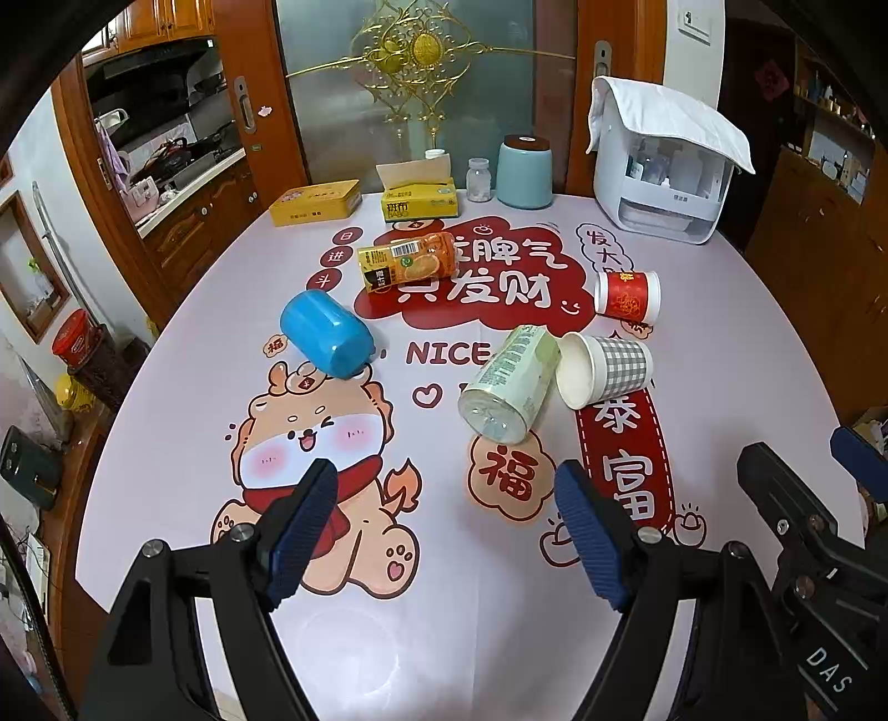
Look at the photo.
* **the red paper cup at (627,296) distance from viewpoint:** 35 centimetres.
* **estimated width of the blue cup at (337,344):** 6 centimetres.
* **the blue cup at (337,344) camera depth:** 32 centimetres.
